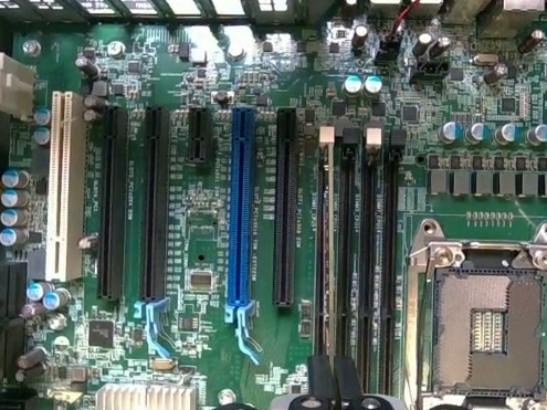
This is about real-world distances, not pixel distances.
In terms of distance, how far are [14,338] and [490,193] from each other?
0.753 ft

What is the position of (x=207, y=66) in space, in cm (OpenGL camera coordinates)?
(-3.2, 6.6, -21.1)

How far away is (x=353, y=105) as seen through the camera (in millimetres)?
205

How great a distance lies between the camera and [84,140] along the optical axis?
0.211 meters

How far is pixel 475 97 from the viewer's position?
7.86 inches

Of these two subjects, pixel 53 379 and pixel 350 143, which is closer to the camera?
pixel 350 143

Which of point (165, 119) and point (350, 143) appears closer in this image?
point (350, 143)

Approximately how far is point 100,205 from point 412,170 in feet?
0.488

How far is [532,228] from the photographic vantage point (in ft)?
0.641

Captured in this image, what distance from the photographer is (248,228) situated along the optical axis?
0.203 m

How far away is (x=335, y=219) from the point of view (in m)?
0.202

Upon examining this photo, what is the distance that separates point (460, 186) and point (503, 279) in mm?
48

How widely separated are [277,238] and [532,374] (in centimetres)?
13.3

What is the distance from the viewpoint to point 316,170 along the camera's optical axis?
0.672ft

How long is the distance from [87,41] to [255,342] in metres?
0.166

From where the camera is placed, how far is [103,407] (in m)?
0.202

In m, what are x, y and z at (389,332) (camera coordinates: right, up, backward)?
(0.053, -0.058, -0.196)

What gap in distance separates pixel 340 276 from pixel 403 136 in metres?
0.070

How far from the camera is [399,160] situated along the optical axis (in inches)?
7.50

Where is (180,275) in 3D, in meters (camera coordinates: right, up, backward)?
(-0.044, -0.034, -0.209)
